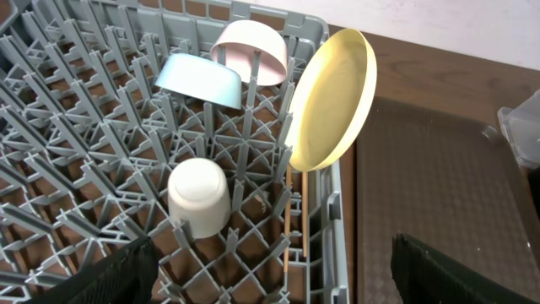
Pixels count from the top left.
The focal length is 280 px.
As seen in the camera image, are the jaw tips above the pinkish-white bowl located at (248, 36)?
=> no
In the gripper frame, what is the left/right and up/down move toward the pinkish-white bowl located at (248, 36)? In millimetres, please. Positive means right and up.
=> -32, 50
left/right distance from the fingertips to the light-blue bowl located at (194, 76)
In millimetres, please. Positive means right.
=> -93
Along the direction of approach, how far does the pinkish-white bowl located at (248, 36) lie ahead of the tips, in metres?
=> 0.323
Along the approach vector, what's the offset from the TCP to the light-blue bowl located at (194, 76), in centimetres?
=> 26.3
